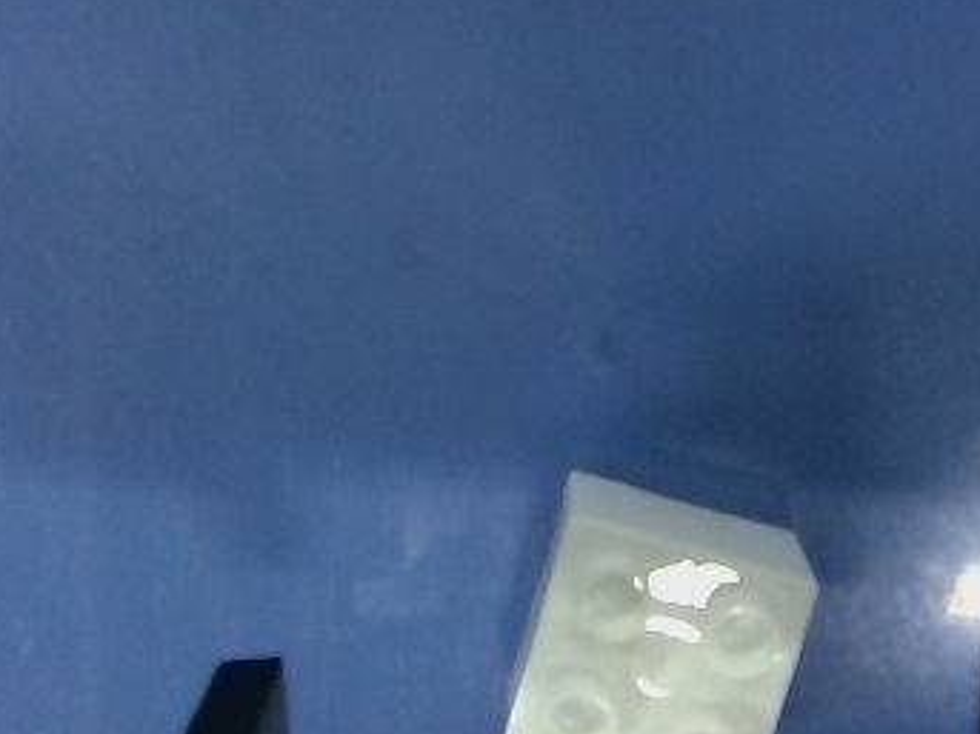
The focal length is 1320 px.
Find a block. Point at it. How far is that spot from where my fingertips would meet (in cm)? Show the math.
Where the fingertips would meet: at (641, 690), depth ≈ 16.0 cm
Block: at (675, 604), depth ≈ 16.6 cm
Forward = object depth - fingertip depth = 16.6 - 16.0 = 0.6 cm
Right of the fingertips ≈ 0.5 cm
Down from the fingertips ≈ -0.9 cm
Straight-line distance = sqrt(forward^2 + right^2 + down^2) = sqrt(0.6^2 + 0.5^2 + (-0.9)^2) = 1.2 cm
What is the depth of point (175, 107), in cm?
18.2
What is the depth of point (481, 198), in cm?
18.2
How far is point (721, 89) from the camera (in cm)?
17.9
